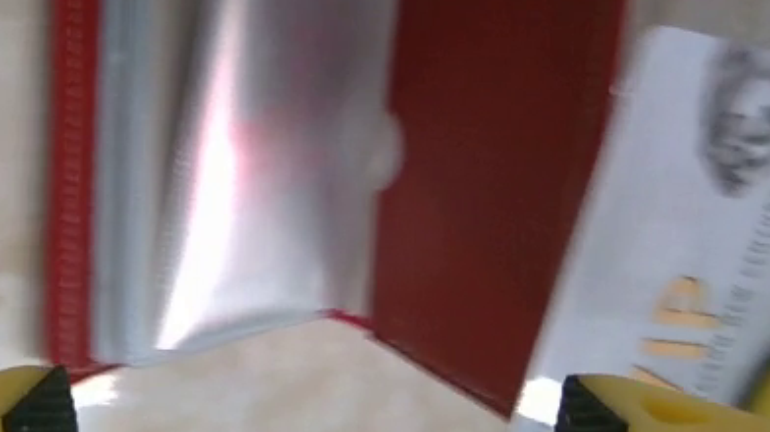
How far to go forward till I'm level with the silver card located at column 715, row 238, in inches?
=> About 1.2 in along the axis.
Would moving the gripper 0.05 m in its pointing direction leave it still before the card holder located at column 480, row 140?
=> yes
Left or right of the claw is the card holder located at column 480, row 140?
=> Right, judging by the image.
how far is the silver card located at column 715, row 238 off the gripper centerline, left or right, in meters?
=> Maybe 0.063 m right.
